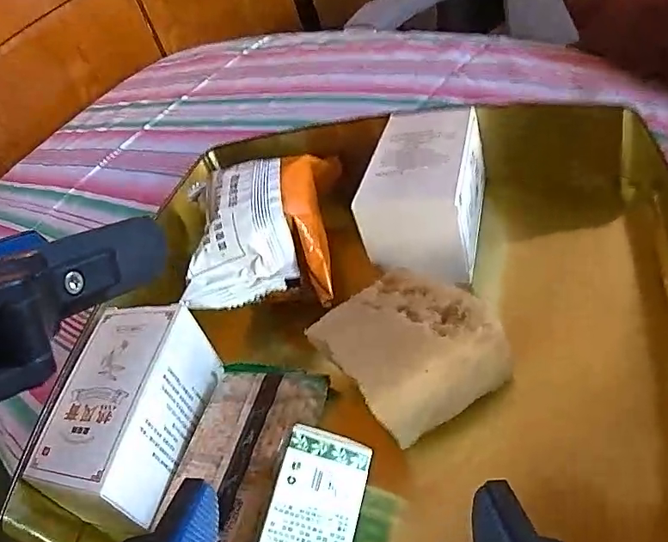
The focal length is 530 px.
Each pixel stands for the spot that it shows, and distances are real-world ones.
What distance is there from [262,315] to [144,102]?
488mm

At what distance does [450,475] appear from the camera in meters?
0.193

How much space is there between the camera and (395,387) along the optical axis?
0.183 m

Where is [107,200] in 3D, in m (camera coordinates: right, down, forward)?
(-0.212, -0.072, 0.465)

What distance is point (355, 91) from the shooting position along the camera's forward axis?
465 millimetres

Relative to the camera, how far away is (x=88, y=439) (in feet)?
0.619

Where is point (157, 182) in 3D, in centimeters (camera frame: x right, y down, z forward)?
(-15.7, -8.3, 45.4)

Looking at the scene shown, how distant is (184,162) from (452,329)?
0.347 metres

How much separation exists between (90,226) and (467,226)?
0.341m

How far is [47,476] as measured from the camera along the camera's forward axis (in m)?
0.180

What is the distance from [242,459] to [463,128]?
195 mm

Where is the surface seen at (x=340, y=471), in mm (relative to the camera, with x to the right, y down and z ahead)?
(2, 67, 169)

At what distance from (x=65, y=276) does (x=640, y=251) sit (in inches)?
10.10

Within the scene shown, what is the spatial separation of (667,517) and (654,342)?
0.267 feet

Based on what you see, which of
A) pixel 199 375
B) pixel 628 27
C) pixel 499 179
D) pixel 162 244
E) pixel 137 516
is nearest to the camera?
pixel 162 244

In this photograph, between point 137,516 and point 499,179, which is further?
point 499,179

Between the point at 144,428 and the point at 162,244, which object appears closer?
the point at 162,244

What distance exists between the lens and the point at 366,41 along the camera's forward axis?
556 millimetres

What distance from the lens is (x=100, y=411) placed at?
19.8 cm

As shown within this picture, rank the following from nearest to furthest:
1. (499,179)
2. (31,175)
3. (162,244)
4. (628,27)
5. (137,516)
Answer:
1. (162,244)
2. (137,516)
3. (499,179)
4. (628,27)
5. (31,175)

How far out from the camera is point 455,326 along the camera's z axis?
19.5cm

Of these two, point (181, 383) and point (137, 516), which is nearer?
point (137, 516)

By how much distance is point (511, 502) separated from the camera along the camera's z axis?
97 mm
